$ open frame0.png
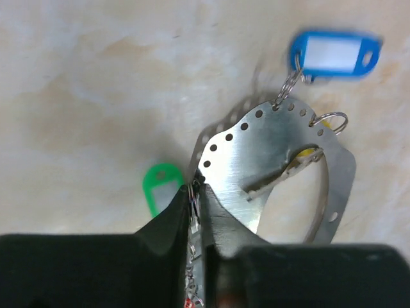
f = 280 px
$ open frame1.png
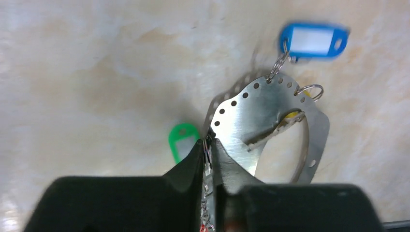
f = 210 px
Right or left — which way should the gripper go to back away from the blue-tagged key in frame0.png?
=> Left.
